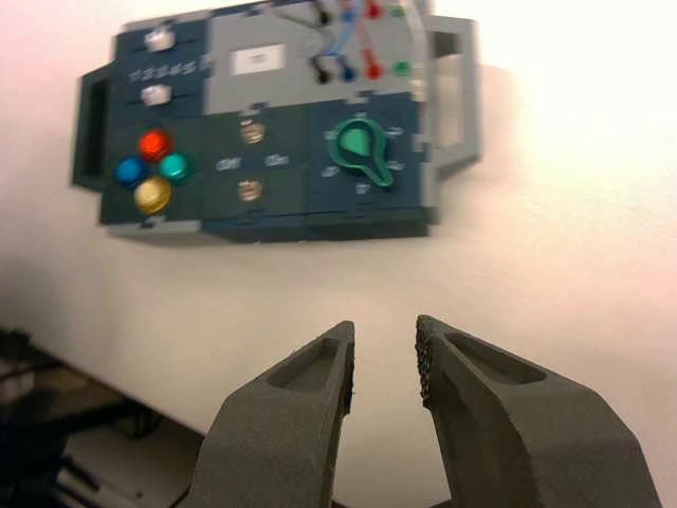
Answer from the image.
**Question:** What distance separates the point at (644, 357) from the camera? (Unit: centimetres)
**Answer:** roughly 37.4 centimetres

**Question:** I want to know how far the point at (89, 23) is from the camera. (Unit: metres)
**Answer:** roughly 0.599 metres

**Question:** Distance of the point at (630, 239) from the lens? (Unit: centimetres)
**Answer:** roughly 39.0 centimetres

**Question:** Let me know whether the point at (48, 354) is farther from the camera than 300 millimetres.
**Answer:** yes

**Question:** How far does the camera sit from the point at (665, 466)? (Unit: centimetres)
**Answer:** roughly 36.0 centimetres

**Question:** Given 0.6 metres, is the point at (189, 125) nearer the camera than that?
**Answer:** yes

